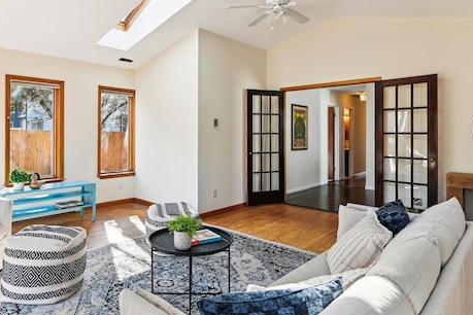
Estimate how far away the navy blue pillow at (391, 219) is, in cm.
210.0
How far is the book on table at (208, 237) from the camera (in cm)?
268.2
